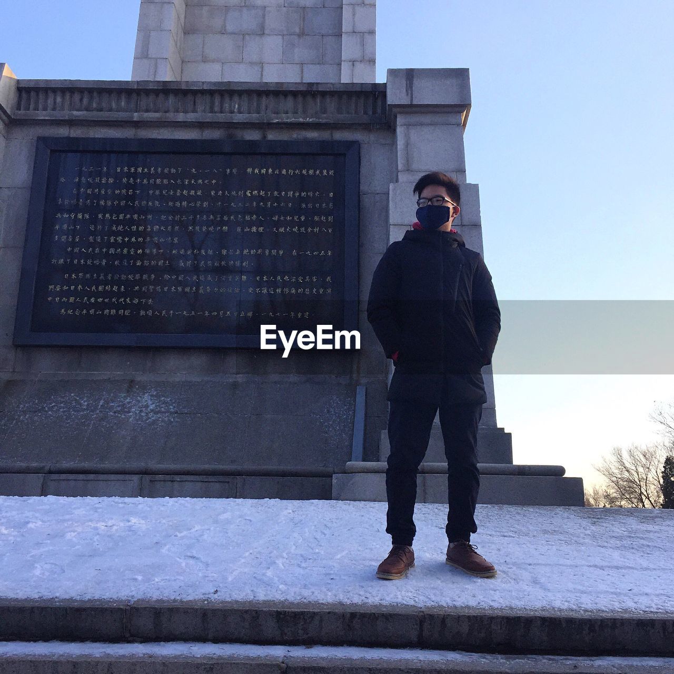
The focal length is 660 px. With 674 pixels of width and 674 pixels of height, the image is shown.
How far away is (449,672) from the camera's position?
7.84 feet

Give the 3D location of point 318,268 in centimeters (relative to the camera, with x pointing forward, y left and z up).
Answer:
(832, 23, 86)

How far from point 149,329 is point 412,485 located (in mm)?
5431

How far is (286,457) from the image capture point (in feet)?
22.6

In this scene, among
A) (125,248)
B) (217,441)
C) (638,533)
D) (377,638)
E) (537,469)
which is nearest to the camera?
(377,638)

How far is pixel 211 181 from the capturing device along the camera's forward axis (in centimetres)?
869

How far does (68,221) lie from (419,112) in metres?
4.79

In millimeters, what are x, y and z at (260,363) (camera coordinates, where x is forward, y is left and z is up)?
(7988, 933, -324)

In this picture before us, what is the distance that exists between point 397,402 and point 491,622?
48.9 inches

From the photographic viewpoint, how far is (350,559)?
139 inches

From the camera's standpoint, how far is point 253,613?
2674 millimetres

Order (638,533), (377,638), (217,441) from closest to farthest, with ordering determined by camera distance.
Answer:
(377,638) → (638,533) → (217,441)

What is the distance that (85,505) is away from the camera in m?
4.79

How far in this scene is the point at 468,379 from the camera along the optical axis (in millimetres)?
3539

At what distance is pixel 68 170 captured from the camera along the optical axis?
8.77m

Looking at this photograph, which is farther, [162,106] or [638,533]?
[162,106]

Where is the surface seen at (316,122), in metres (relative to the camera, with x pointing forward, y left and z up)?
(8.99, 0.28, 2.94)

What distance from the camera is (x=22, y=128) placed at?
902 centimetres

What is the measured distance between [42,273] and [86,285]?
0.59 metres

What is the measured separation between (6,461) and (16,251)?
2.95m

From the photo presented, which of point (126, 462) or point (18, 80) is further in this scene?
point (18, 80)

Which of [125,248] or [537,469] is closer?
[537,469]

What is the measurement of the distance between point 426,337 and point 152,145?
6.58 metres
